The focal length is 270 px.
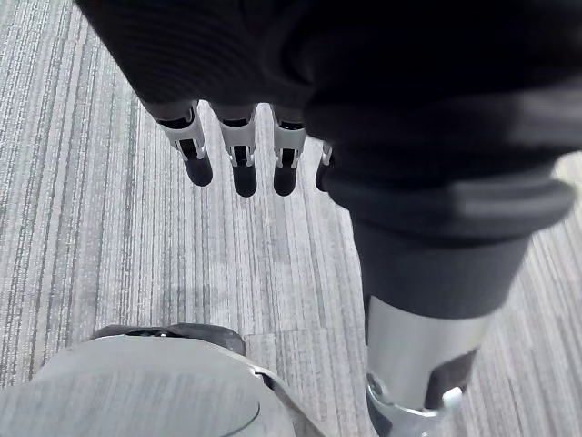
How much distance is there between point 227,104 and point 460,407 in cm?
64.7

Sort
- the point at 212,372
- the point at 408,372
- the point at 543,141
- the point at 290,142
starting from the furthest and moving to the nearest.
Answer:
1. the point at 212,372
2. the point at 290,142
3. the point at 408,372
4. the point at 543,141

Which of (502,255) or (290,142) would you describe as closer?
(502,255)

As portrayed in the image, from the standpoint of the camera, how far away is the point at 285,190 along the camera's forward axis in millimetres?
192

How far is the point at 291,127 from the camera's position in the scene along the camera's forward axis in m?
0.134

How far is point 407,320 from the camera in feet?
0.213

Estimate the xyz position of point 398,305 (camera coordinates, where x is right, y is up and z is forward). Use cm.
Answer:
(2.4, -1.9, 6.6)

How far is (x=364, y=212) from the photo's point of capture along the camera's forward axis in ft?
0.199

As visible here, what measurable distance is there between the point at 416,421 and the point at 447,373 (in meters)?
0.026

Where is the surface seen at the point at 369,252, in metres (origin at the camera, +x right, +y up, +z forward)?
(0.017, -0.006, 0.066)

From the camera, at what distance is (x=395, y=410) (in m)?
0.085

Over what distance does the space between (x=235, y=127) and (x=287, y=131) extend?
2.6 cm

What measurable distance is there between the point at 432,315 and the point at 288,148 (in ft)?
0.382

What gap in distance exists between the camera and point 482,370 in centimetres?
54.8

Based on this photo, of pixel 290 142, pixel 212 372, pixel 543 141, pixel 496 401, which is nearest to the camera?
pixel 543 141

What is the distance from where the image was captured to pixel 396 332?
0.069 metres

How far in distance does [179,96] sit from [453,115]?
2.91 inches

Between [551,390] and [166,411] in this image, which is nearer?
[166,411]

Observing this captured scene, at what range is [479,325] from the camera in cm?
6.8

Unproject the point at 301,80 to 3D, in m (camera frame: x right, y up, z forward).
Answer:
(0.001, 0.032, 0.060)

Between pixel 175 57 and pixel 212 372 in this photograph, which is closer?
pixel 175 57

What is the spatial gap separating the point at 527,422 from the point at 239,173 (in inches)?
31.12

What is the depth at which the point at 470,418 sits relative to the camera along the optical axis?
1.674 ft
